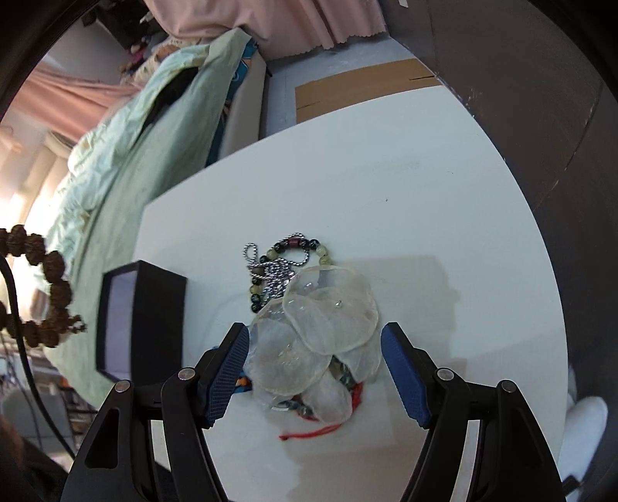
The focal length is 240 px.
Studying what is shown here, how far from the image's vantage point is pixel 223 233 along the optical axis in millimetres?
213

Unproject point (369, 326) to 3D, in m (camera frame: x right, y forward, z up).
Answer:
(0.032, 0.130, -0.034)

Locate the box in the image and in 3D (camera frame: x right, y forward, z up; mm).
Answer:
[155, 317], at (-138, 172, -45)

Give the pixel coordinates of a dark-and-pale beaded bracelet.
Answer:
[297, 245]

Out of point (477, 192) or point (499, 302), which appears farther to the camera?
point (477, 192)

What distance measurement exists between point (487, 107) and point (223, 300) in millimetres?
875

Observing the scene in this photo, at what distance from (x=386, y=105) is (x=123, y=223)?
1.534ft

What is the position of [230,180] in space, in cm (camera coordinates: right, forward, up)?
(-8.8, 23.4, 9.2)

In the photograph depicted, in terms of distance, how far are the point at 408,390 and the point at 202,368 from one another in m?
0.078

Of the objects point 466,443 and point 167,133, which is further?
point 167,133

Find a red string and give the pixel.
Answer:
[321,431]

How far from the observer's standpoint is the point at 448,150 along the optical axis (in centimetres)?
14.7

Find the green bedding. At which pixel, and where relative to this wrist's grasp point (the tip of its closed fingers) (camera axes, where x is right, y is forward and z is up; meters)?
[128, 162], offset (-0.520, 0.343, 0.327)

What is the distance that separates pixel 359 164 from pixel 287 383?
0.165 metres

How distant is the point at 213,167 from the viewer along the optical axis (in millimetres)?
257

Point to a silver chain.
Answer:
(276, 276)

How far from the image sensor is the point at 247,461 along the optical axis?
0.447 feet

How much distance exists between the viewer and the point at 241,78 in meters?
0.726

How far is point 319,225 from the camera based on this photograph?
174 millimetres

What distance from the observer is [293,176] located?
0.199 meters

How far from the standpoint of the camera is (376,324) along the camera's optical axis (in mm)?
132

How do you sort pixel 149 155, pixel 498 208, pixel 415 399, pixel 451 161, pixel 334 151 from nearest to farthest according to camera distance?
1. pixel 415 399
2. pixel 498 208
3. pixel 451 161
4. pixel 334 151
5. pixel 149 155

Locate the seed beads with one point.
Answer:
(54,294)
